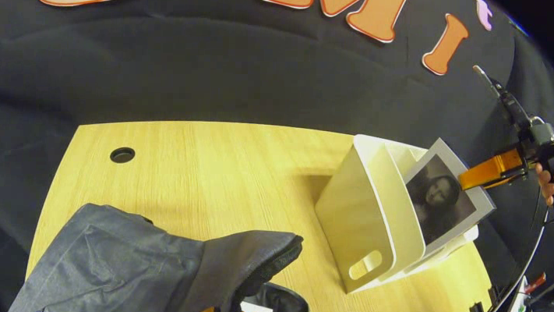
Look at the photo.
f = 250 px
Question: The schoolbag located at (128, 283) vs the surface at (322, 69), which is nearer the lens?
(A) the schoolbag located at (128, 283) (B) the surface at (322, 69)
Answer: A

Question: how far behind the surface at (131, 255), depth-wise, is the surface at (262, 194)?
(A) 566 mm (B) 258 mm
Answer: B

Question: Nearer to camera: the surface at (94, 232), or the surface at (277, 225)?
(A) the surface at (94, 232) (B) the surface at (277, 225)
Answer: A

